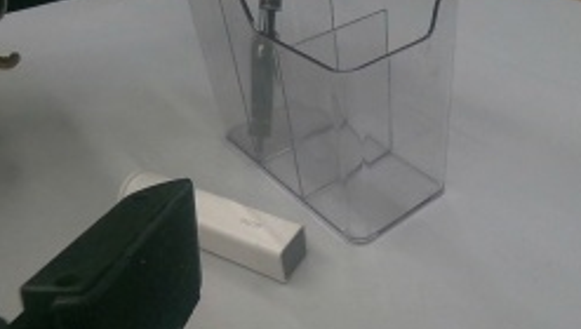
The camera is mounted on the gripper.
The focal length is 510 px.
> How far is the spot at (445, 83) from where the picture was taken?
The distance from the camera to the spot at (445, 83) is 204 millimetres.
> Where along the depth axis is the spot at (565, 88), counting from the camera?
The camera sees the spot at (565, 88) at a depth of 302 millimetres.
> The spot at (250, 59) is how far from the camera?
The image puts the spot at (250, 59) at a depth of 225 millimetres.
> Find the distance between the spot at (187, 38) and the camera.
Along the camera's viewing axis, the spot at (187, 38) is 438 millimetres out.
> For the spot at (281, 184) and the spot at (448, 229), which is farther from the camera?
Of the pair the spot at (281, 184) and the spot at (448, 229), the one farther out is the spot at (281, 184).
